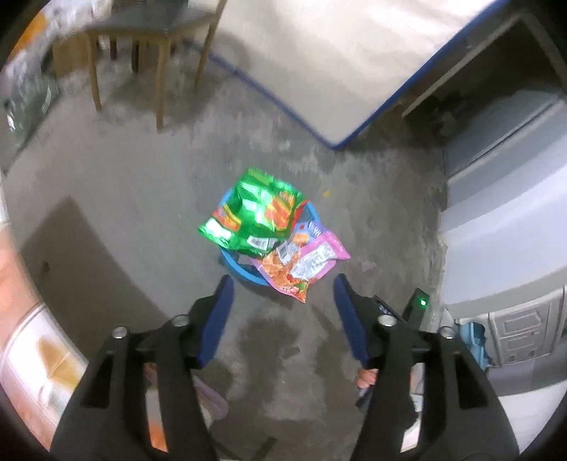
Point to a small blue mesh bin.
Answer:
(245, 271)

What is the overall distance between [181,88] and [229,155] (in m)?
0.461

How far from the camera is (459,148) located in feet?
6.259

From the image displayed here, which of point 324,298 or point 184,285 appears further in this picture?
point 324,298

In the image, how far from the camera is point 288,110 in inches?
39.25

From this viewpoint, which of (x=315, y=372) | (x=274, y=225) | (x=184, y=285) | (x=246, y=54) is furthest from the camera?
(x=246, y=54)

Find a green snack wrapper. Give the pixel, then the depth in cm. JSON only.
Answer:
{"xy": [253, 212], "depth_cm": 46.1}

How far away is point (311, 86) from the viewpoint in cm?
84.4

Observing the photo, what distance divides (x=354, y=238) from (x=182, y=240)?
0.657m

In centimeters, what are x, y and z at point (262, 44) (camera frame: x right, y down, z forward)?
(-11.0, -87.6, 78.2)

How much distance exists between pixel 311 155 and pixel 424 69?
0.646 metres

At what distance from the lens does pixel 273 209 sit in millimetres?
478

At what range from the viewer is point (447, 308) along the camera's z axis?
1.028 m

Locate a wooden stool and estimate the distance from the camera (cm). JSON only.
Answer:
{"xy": [162, 65], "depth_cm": 42.5}

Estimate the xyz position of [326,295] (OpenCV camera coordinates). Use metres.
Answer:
(0.144, 0.241, 0.721)

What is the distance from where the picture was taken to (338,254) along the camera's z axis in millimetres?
480

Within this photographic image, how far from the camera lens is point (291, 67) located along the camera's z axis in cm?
81.7

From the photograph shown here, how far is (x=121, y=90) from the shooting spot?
2.083 ft

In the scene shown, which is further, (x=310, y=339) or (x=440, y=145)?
(x=440, y=145)

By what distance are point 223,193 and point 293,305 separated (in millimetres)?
428
